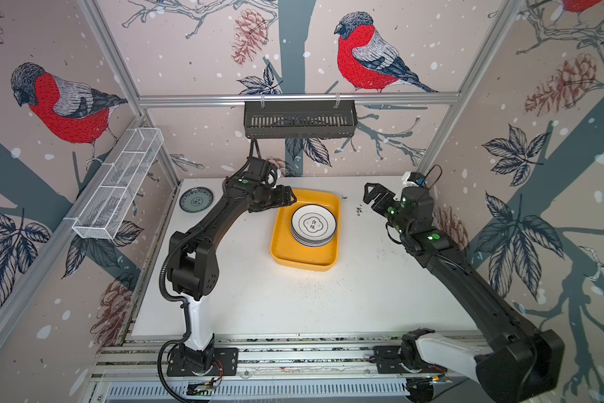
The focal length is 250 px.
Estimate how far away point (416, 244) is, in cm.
55.4
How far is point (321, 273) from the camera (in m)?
0.929
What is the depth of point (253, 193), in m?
0.663
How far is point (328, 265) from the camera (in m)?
0.869
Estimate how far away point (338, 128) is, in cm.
93.8
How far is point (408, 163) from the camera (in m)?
1.210
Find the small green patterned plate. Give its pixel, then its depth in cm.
(196, 199), 115.1 cm
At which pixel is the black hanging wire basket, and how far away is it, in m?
(263, 119), 0.952 m
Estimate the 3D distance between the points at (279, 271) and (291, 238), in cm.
13.8
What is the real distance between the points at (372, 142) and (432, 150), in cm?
25.8
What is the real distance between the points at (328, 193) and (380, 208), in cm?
43.1
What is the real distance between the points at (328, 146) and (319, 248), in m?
0.468
